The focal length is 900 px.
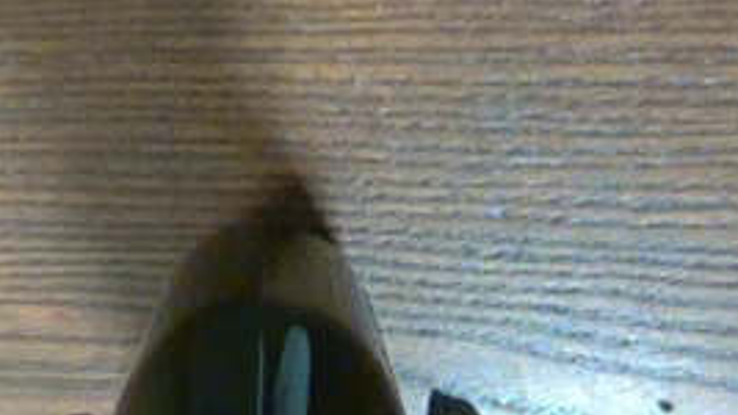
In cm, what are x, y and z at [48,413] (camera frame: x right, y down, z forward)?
(-5.8, 3.7, 15.7)

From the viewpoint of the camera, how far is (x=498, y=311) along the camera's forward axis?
160mm

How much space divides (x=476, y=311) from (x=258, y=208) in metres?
0.041

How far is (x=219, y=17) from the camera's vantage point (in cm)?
14.5

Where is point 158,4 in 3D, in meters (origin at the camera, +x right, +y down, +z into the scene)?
(-0.035, -0.034, 0.144)

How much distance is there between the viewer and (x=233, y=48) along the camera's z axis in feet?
0.480

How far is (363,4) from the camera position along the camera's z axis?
0.482 ft

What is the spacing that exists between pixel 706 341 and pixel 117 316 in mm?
100

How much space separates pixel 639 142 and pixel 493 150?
0.024 meters

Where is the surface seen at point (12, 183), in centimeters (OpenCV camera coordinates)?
(-6.2, -0.4, 14.8)

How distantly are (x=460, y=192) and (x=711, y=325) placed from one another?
48mm

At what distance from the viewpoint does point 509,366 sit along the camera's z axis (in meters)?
0.163

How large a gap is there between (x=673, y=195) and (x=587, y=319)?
0.082ft

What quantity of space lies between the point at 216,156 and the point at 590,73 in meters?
0.063

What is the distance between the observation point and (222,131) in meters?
0.149

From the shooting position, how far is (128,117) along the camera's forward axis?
14.7 centimetres

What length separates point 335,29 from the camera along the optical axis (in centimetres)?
14.7

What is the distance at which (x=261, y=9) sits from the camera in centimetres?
14.6
